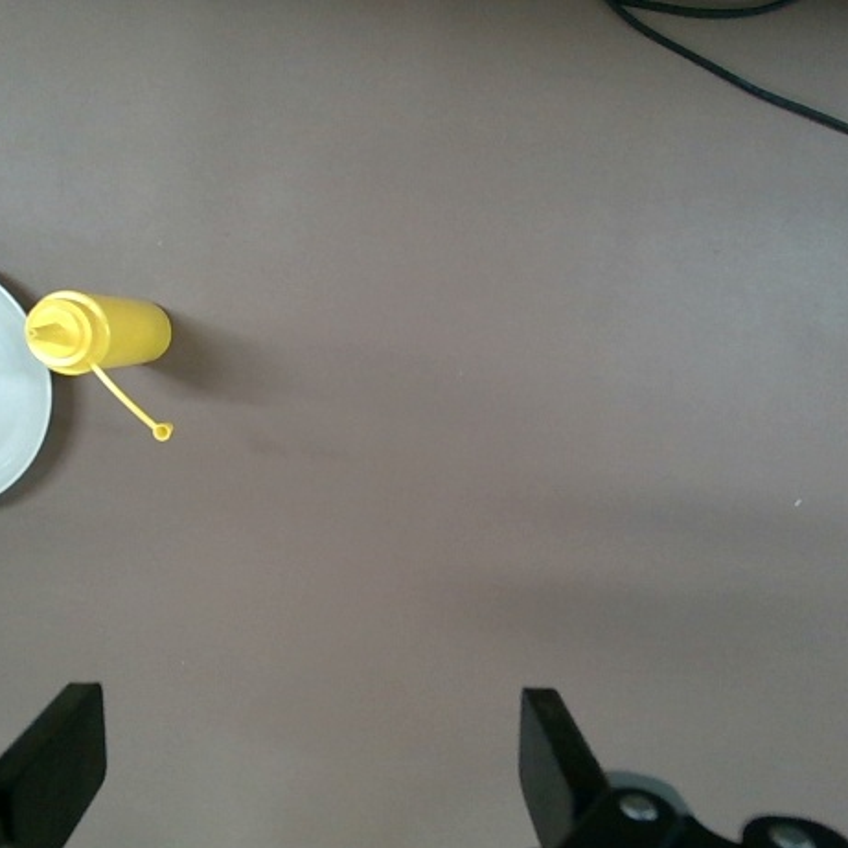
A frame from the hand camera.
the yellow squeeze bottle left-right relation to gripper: left
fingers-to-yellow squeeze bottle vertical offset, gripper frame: 9.5 centimeters up
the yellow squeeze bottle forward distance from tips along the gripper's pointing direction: 24.4 centimeters
